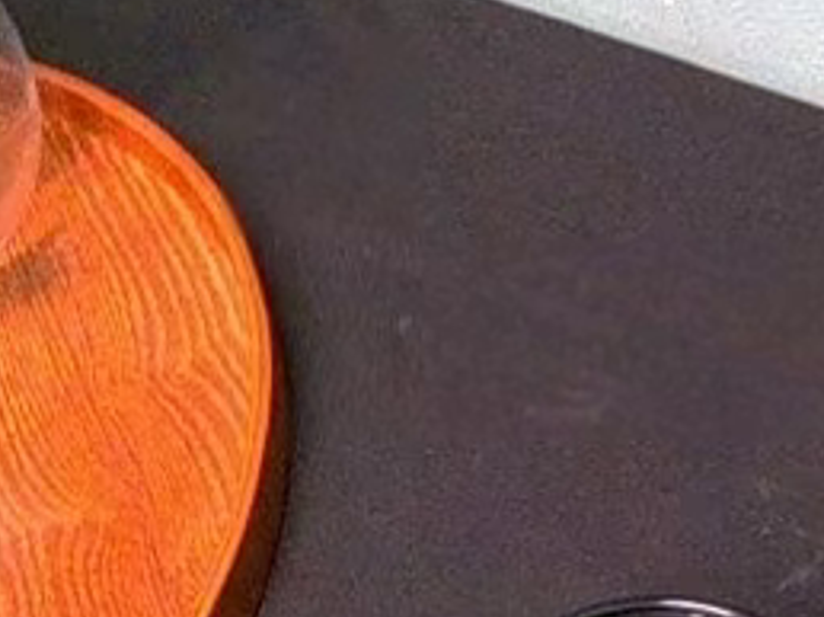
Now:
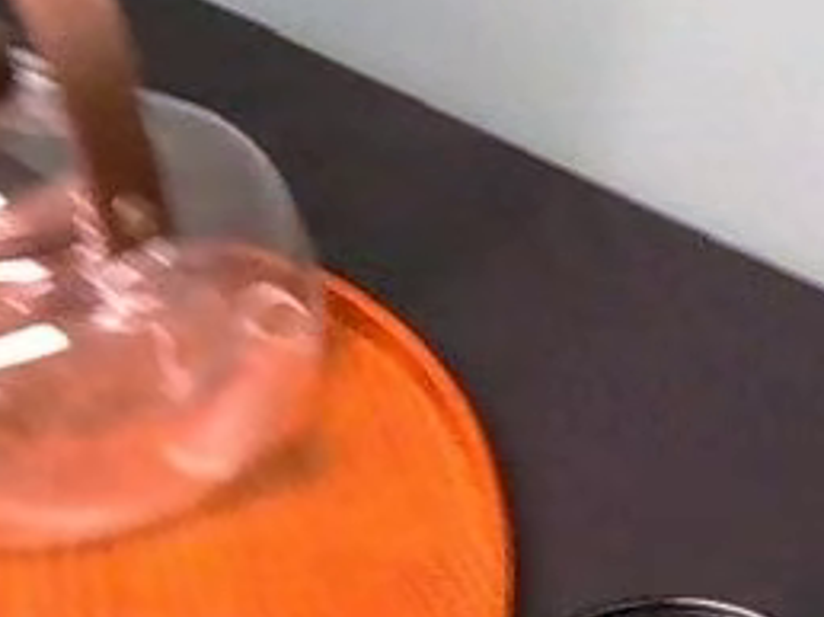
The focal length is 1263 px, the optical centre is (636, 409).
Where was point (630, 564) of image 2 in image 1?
[422, 354]
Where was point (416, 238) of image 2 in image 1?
[165, 33]
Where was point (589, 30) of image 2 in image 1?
out of view
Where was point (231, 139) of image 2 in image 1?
out of view
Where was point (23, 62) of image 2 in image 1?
out of view
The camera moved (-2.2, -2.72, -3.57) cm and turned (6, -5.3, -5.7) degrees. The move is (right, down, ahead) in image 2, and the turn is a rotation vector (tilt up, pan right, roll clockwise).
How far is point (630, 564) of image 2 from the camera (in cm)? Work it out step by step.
Same point in image 1: (422, 354)
Lens distortion: small
Corrected for the turn = (422, 354) rotated by (-6, 5.3, 5.7) degrees = (540, 471)
Shift in y = 471 − 564 = -93 px
Pixels from centre = 471 − 409 = 62 px
Depth = (focal length × move down − pixels from centre × move ahead) ÷ shift = (1263 × (-2.72) − 62 × (-3.57)) ÷ (-93) = (-3435.36 − (-221.34)) ÷ (-93) = -3214.02 ÷ (-93) = 34.6 cm
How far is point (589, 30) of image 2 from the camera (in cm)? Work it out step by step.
Same point in image 1: out of view, so can't triangulate
Depth by eye ≈ 45.0 cm
